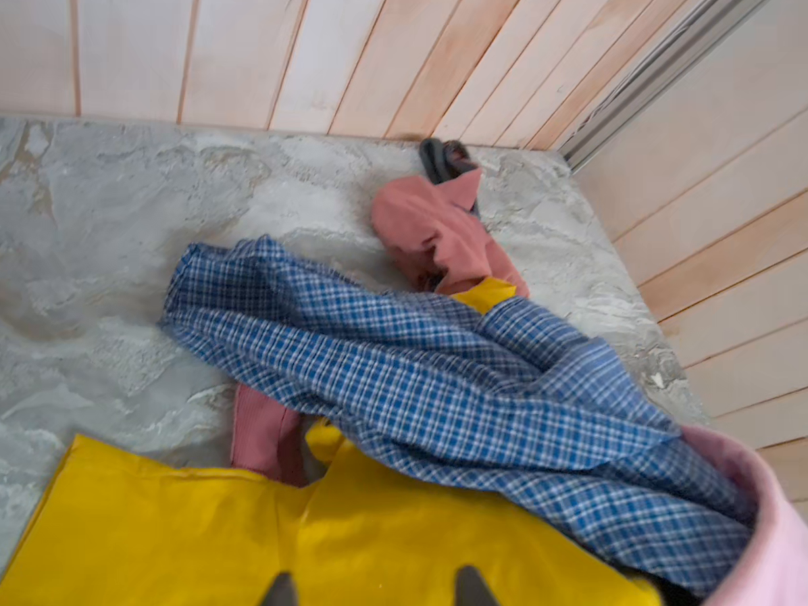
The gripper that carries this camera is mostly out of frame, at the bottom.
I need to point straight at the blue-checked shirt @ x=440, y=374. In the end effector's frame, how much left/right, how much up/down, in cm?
Right by 3.2 cm / down by 2.4 cm.
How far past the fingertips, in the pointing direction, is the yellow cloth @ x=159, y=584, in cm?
8.1 cm.
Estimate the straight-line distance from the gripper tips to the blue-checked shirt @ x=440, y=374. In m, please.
0.127 m.
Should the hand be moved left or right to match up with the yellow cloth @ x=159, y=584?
Left.
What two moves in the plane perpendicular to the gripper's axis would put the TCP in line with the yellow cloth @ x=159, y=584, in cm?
Left by 9.9 cm / down by 10.6 cm.
